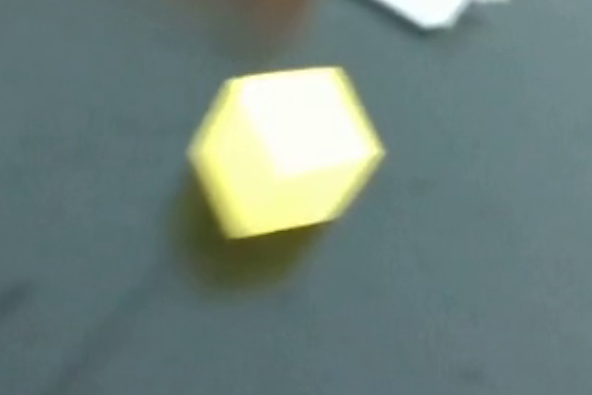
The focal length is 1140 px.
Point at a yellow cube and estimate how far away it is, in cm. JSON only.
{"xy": [284, 148], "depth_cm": 33.5}
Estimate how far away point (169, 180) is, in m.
0.357
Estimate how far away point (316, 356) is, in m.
0.333
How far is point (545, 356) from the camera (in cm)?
36.7
